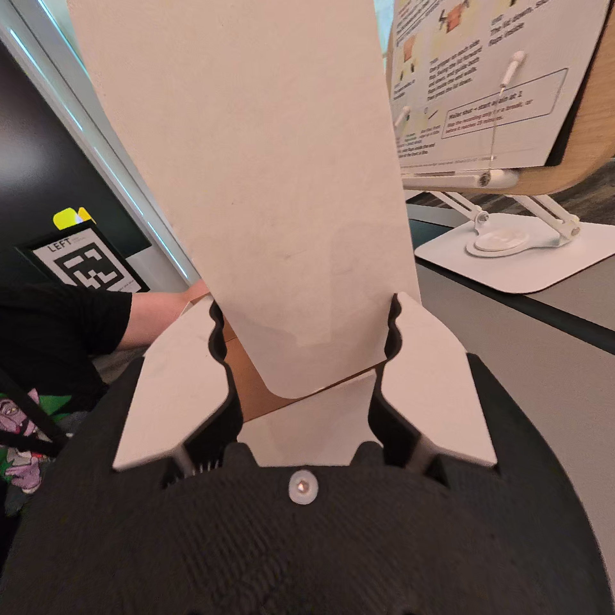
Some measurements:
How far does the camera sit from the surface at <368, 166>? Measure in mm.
103 mm
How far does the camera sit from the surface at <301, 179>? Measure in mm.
100 mm
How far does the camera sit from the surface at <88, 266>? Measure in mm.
894 mm
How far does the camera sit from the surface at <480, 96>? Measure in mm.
249 mm
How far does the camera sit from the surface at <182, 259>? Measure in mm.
2860 mm
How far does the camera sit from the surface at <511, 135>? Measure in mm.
222 mm
